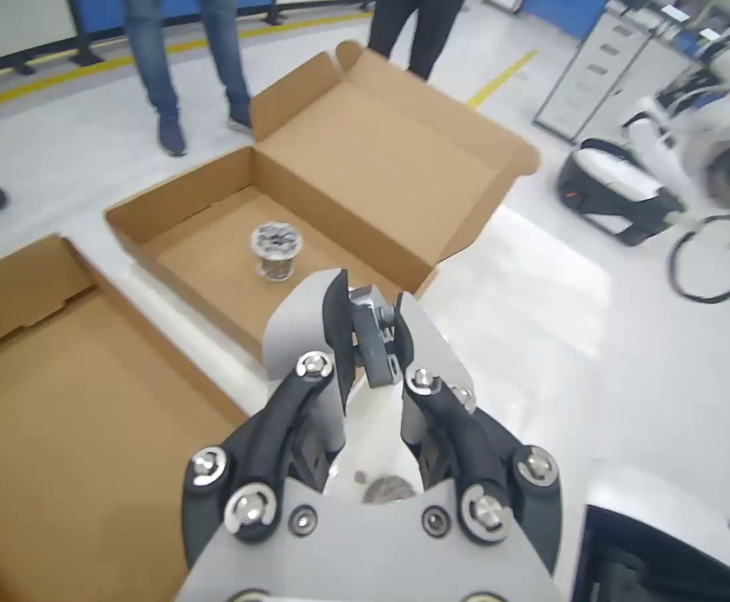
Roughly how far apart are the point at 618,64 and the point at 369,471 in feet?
10.27

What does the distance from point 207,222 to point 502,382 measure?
0.45 metres

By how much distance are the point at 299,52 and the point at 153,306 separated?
8.866 ft

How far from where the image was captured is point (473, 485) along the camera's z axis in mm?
65

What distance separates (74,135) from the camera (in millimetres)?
1263

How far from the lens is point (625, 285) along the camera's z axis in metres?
1.68

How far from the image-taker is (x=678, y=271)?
185.2 centimetres

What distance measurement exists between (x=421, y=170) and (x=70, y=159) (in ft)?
4.97

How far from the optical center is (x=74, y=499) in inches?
9.45

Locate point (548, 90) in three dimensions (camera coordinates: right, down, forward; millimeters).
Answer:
(1811, -2075, 3038)

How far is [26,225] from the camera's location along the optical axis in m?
0.98

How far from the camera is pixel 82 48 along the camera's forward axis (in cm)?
149.1

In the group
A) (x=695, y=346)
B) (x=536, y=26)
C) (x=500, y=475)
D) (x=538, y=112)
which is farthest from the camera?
(x=536, y=26)

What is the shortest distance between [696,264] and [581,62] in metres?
1.63

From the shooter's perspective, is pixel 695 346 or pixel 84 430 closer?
pixel 84 430

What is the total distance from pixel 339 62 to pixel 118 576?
26.61 inches

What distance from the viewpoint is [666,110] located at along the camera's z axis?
2.34 m

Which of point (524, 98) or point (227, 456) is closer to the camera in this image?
point (227, 456)

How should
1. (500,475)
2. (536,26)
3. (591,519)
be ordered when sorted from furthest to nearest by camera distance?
(536,26) > (591,519) > (500,475)

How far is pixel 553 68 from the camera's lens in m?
3.45

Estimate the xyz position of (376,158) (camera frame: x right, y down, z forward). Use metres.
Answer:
(0.017, -0.207, 0.460)

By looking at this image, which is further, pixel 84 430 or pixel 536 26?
pixel 536 26

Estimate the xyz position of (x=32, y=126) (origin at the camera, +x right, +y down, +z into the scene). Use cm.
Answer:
(-143.6, -75.3, 122.9)
